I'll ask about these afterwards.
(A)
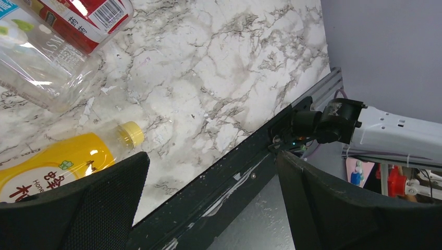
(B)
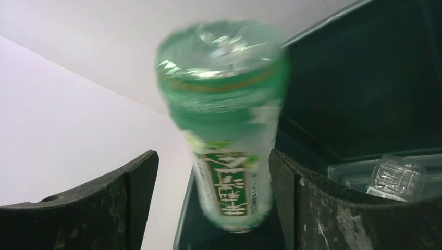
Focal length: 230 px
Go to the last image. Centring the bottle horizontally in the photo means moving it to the left.
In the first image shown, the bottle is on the left.
